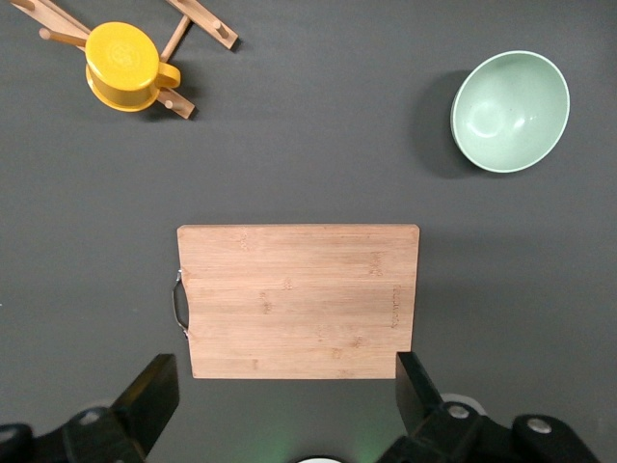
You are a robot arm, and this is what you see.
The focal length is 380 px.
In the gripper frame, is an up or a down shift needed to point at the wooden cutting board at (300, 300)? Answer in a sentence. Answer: Move the gripper down.
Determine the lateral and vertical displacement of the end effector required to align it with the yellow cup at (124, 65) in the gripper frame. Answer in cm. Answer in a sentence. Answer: It's 17.6 centimeters left and 21.3 centimeters up.
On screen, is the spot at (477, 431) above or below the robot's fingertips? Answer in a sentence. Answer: In the 2D image, the spot at (477, 431) is below the robot's fingertips.
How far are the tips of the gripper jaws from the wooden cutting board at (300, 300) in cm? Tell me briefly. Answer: Close to 37.2 centimeters.
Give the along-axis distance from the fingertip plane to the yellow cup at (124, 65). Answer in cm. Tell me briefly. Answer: Roughly 22.3 centimeters ahead of the tips.
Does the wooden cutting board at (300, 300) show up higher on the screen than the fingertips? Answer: Yes.
